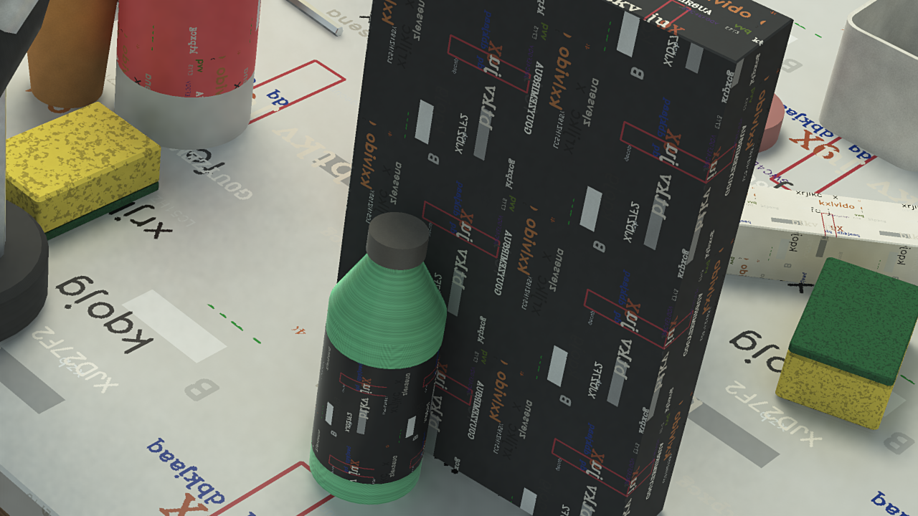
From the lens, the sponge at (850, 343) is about 1.22 metres away.
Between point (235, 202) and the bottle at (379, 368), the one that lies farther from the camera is point (235, 202).
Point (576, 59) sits 0.97 metres from the camera.
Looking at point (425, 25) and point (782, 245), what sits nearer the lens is point (425, 25).
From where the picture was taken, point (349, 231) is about 1.12 metres away.
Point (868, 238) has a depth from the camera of 1.30 metres.
